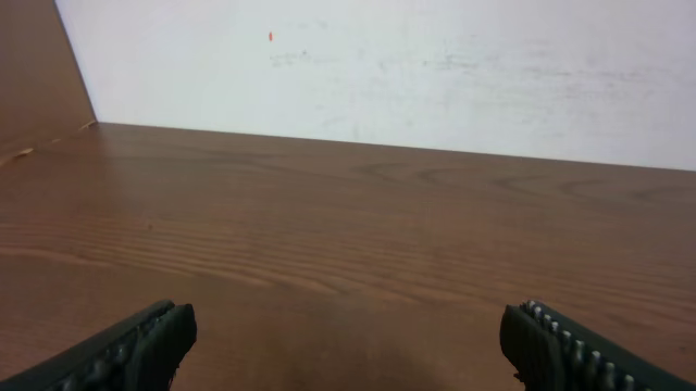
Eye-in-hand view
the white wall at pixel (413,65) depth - 55 centimeters.
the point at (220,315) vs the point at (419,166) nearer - The point at (220,315).
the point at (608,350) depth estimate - 7 centimeters.
